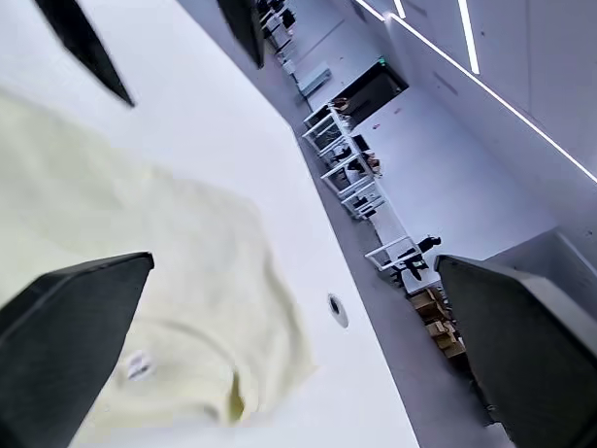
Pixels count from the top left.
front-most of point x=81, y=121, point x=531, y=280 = point x=531, y=280
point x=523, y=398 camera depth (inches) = 2.3
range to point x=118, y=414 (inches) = 5.6
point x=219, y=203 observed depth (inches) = 13.4
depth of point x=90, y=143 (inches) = 9.1
